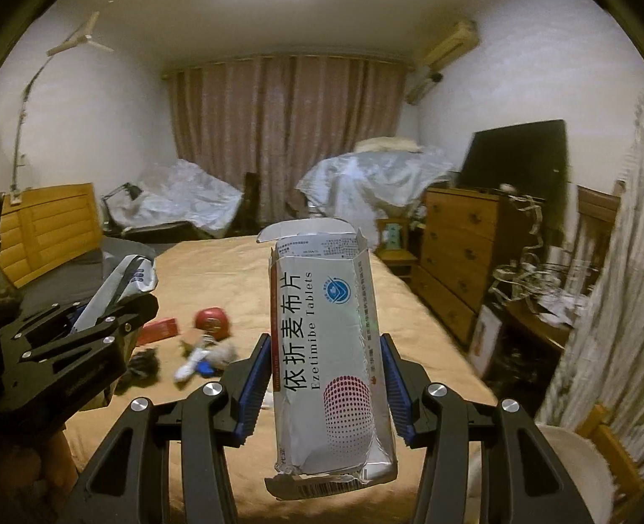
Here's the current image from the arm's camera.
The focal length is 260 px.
Would you say pixel <420, 263> or pixel <174, 418> is farther from the camera?
Answer:
pixel <420, 263>
How far away from the viewer does pixel <305, 469> sit? Report lengths in feet. Just the number.
Answer:
0.3
Estimate the distance from the camera to pixel <143, 158>. Report lengths in feet. Just the number.
Answer:
7.0
Between pixel <426, 286> and pixel <123, 287>, which is further from where the shot was taken?
Answer:
pixel <426, 286>
How much distance separates the camera from pixel <345, 139>? Report lengths in feet. Just the number.
Answer:
8.5
For the log: distance between pixel <174, 418> and pixel <305, 469>? Report lengths in feet. Just the number.
Answer:
0.2
